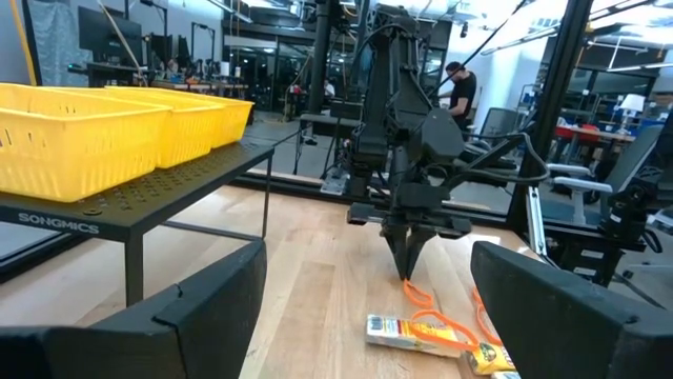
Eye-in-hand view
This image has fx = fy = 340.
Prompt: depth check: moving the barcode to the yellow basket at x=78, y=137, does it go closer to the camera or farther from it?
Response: closer

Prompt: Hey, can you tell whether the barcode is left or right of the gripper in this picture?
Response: right

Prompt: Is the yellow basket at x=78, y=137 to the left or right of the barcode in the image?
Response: left

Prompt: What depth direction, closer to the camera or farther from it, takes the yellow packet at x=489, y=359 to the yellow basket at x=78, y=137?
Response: closer

